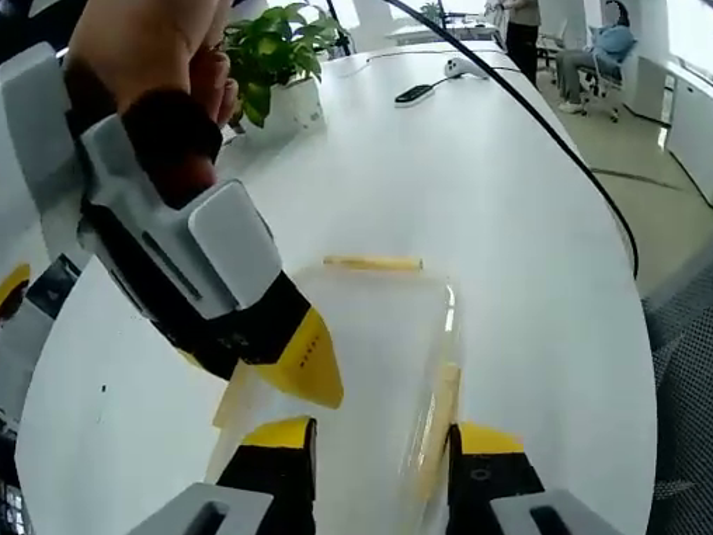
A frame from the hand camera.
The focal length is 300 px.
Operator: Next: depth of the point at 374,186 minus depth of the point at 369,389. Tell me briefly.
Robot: 164 millimetres more distance.
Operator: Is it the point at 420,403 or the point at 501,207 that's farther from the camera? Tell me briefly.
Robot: The point at 501,207, by depth.
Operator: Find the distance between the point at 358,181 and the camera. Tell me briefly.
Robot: 380 millimetres, roughly.
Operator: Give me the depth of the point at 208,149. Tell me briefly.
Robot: Around 77 millimetres.
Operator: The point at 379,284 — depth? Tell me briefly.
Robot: Looks like 258 millimetres.
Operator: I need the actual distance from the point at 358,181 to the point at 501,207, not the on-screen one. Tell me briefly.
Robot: ~185 millimetres
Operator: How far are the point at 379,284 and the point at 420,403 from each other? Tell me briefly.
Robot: Best guess: 110 millimetres.
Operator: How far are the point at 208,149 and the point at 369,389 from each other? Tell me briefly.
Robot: About 181 millimetres apart.
